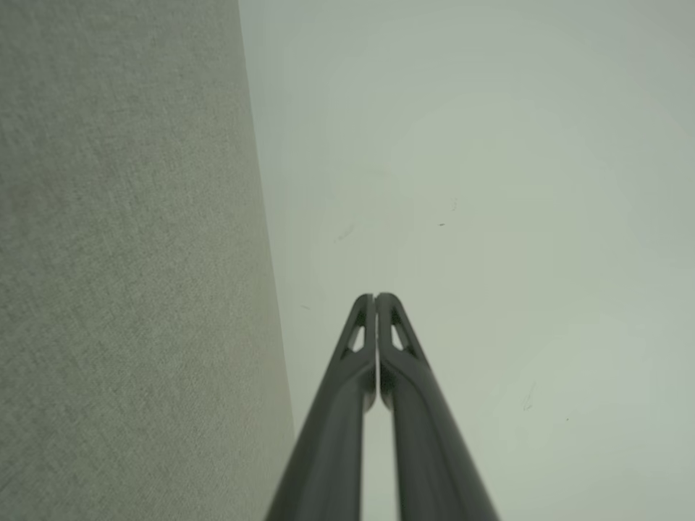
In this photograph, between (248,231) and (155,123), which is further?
(248,231)

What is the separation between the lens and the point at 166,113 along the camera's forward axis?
7.59 inches

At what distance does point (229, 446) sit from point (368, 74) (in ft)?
1.485

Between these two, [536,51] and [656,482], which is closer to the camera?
[536,51]

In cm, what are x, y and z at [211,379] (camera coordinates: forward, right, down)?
(25.4, -9.4, 8.2)

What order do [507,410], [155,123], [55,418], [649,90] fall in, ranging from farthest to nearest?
[507,410] > [649,90] > [155,123] > [55,418]

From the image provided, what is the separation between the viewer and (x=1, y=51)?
109 millimetres

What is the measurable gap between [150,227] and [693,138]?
643 millimetres

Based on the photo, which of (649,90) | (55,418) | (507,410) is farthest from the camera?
(507,410)

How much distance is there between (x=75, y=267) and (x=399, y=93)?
444 mm

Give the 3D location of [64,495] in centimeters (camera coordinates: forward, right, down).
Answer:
(14.2, -11.2, 9.3)

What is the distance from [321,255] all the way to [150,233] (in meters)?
0.439

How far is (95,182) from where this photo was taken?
149 millimetres

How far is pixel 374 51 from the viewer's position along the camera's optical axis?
45.4 cm

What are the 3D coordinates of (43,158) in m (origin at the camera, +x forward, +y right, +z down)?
(0.126, -0.108, -0.036)

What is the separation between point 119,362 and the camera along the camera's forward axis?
16.7 cm

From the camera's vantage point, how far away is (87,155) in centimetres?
14.4

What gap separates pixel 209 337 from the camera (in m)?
0.248

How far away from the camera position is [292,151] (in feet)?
1.733

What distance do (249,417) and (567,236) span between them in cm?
51.0

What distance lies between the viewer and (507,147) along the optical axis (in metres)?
0.492

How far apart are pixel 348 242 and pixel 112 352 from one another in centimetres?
45.7

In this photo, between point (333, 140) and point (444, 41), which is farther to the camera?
point (333, 140)
